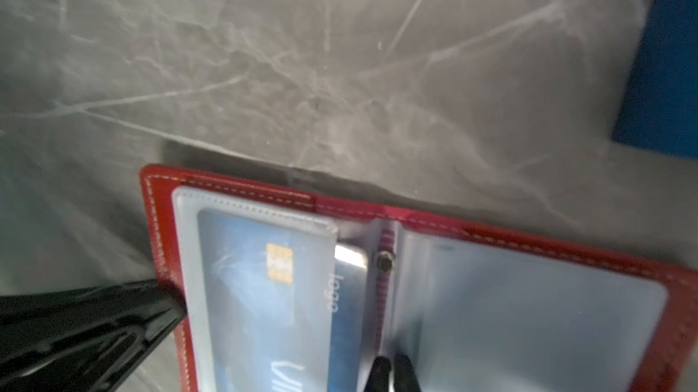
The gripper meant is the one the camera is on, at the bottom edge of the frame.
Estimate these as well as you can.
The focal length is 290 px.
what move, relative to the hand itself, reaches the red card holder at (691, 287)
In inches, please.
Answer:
3.0 right; 1.6 up; 0.3 back
